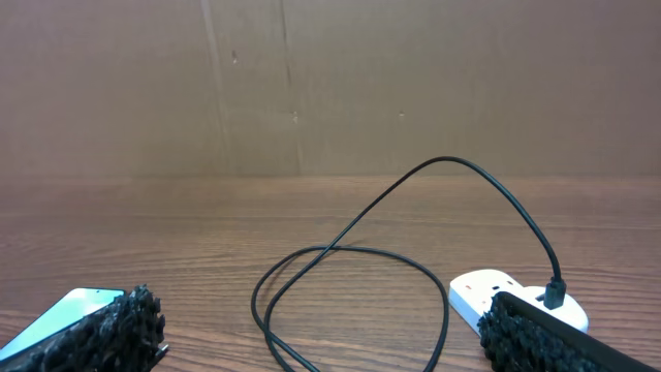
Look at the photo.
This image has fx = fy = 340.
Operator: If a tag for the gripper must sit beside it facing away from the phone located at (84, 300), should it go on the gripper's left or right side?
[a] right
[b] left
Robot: [a] right
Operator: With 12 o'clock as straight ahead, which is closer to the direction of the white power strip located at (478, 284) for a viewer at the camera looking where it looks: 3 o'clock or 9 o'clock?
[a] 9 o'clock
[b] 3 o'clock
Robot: [b] 3 o'clock
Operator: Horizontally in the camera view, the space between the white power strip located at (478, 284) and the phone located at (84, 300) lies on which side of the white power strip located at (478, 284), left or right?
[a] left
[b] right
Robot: [a] left
